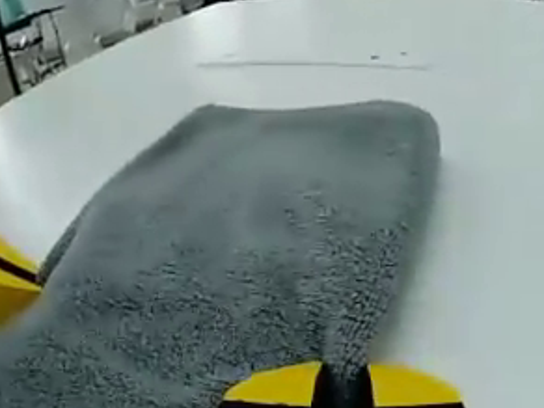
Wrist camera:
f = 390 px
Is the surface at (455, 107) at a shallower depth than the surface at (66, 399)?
No
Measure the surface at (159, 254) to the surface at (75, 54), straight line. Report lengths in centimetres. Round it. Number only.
347
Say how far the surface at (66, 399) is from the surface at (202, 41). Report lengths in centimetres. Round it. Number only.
60
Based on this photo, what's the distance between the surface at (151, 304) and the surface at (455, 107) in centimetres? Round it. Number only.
25
